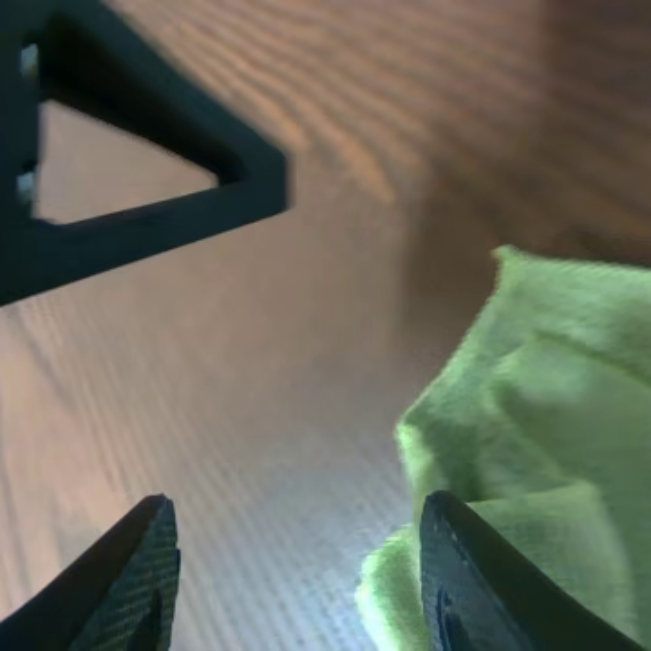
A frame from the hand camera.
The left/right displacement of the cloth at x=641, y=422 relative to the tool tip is 8.9 centimetres right.
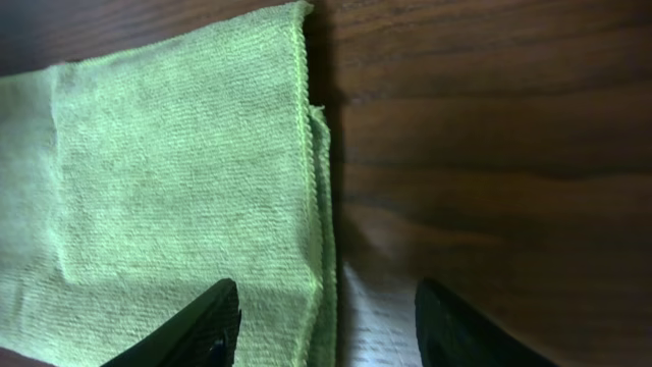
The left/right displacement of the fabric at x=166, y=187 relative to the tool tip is 7.2 centimetres left.
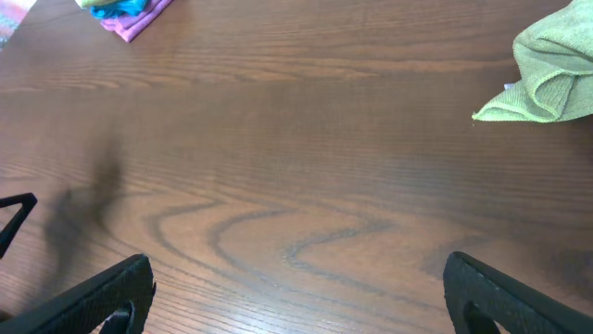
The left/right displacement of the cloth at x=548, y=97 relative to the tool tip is 23.0 centimetres right.
